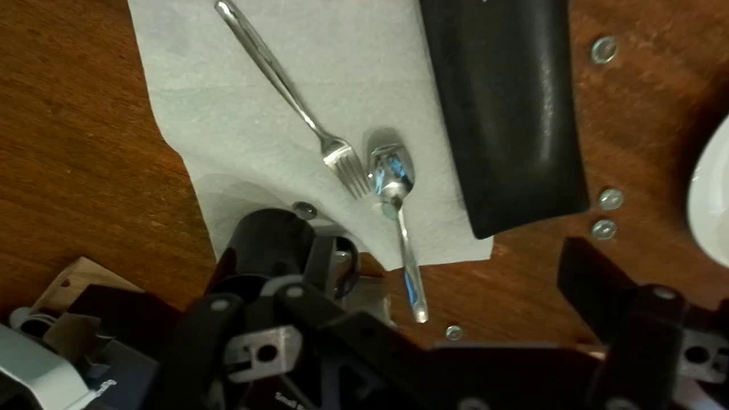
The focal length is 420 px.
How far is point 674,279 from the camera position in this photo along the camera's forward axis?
42.9 centimetres

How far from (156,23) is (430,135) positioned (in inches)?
8.78

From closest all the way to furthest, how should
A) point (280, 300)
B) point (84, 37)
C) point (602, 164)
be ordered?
1. point (280, 300)
2. point (84, 37)
3. point (602, 164)

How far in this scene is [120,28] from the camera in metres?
0.306

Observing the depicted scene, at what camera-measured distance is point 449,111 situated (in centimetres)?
31.9

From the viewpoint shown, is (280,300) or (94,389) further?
(94,389)

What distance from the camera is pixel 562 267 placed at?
156 mm

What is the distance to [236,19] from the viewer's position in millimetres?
305

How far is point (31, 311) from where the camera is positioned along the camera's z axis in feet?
1.312

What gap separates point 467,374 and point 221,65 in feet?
1.005

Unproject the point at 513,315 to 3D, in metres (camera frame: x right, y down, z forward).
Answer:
(0.155, 0.116, 0.445)

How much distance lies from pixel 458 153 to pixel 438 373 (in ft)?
0.885

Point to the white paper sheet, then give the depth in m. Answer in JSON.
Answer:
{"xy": [239, 131], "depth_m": 0.342}

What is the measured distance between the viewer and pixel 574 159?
32.9 centimetres

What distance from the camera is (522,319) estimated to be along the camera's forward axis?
448 mm

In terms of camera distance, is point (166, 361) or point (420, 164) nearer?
point (166, 361)

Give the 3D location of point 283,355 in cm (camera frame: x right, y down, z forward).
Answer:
(-2.3, 4.1, 11.5)

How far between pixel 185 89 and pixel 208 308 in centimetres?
27.0
